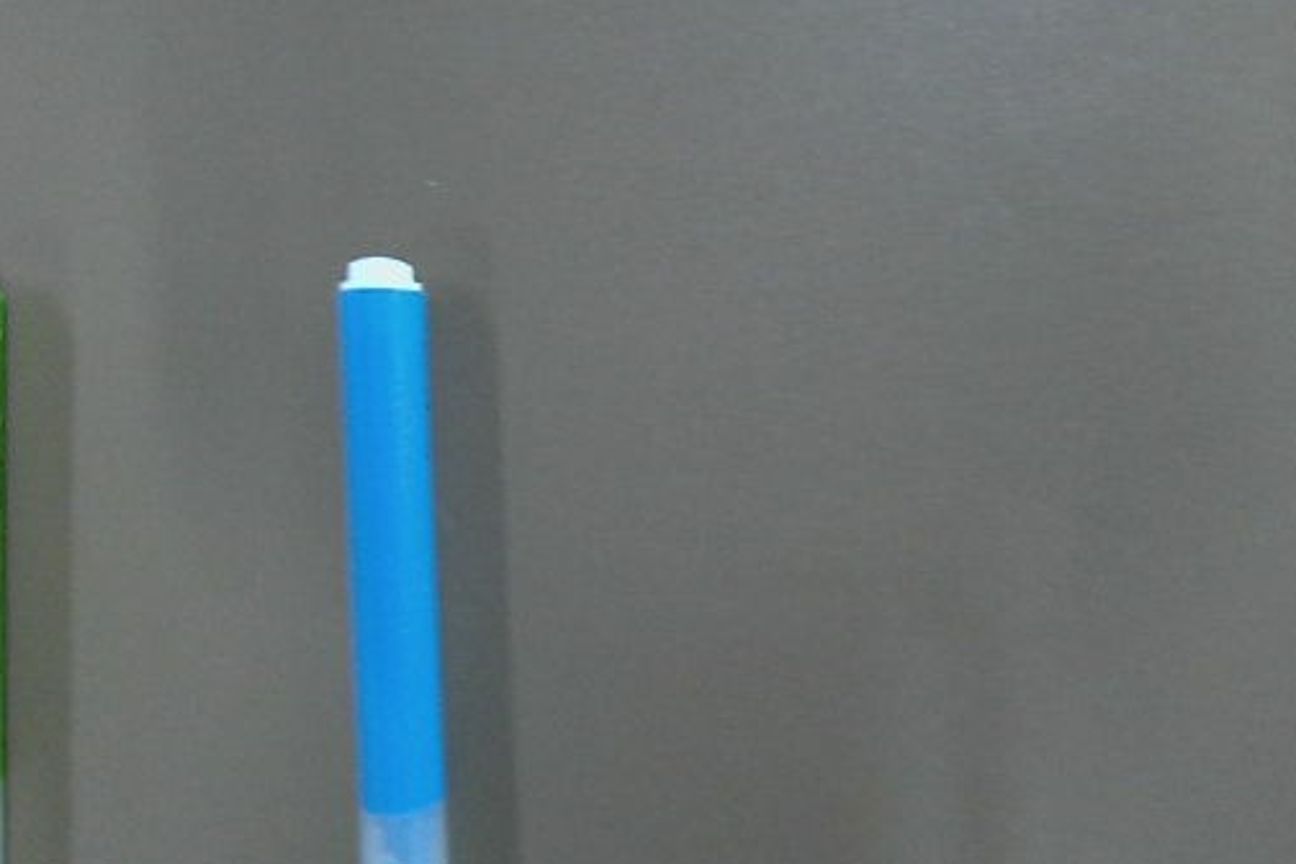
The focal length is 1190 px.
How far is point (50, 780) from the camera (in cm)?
20.6
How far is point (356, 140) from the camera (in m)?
0.212
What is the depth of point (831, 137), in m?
0.206
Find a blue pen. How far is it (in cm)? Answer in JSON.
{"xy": [379, 304], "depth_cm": 19.1}
